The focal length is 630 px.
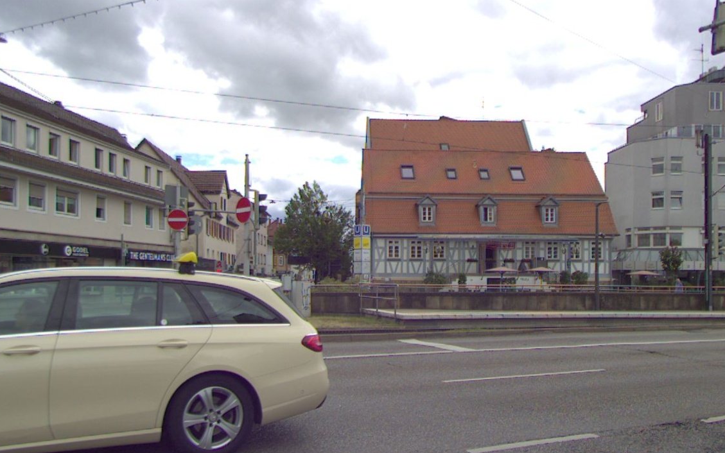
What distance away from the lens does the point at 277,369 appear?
5.14 meters

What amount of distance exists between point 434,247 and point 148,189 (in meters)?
20.4

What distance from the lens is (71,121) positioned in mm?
40973

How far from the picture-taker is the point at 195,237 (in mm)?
57144

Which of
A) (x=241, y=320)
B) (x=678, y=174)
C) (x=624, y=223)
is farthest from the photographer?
(x=624, y=223)

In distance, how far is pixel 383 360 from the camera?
226 inches

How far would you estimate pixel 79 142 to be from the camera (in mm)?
37843

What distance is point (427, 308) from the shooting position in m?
20.0

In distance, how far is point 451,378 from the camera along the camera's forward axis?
8544 millimetres

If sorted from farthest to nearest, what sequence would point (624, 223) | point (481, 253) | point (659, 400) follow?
point (624, 223) → point (481, 253) → point (659, 400)

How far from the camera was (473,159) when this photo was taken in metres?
51.0

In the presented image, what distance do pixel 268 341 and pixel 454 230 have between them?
41.1 m

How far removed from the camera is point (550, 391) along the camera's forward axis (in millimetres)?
7685

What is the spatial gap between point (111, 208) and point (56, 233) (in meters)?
5.53

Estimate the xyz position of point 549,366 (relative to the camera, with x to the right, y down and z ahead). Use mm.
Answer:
(2895, 2081, 9659)

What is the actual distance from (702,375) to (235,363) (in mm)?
7074

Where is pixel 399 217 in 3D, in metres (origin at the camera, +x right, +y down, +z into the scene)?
(2.65, -0.56, 46.07)

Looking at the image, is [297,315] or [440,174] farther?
[440,174]

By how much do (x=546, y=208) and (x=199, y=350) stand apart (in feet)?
146

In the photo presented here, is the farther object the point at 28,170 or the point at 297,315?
the point at 28,170

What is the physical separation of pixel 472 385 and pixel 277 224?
53251 mm

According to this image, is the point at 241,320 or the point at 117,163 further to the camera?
the point at 117,163

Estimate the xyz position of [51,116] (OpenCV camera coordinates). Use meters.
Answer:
(-17.95, -6.07, 36.98)
